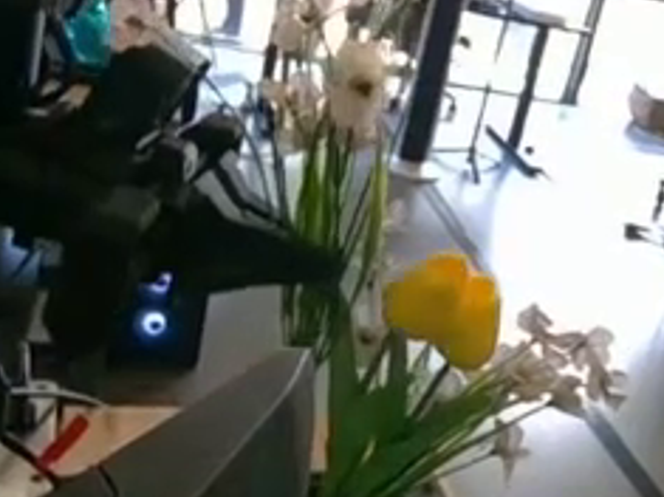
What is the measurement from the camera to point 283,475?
3.62 inches

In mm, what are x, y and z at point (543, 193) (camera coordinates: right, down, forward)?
(1064, -276, 4471)

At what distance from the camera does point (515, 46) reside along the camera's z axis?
4.769 metres

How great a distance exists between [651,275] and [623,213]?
0.741 m

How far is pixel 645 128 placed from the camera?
4.938 meters

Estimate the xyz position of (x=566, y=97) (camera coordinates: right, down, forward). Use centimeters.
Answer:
(128.4, -82.5, 486.1)

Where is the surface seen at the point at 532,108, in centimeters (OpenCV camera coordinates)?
(111.9, -77.5, 496.8)

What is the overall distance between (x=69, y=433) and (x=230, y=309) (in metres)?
2.028

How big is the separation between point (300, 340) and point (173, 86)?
0.136 m

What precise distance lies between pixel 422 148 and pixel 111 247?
398.1 centimetres

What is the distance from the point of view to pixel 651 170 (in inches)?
189.55

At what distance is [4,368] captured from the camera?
0.590m

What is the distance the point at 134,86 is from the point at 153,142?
2.9cm

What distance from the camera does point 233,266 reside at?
444 millimetres

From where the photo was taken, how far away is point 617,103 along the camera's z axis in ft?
16.164

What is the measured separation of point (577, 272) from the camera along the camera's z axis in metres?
3.600

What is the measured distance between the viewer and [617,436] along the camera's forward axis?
251.0 centimetres

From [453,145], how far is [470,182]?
0.410 metres
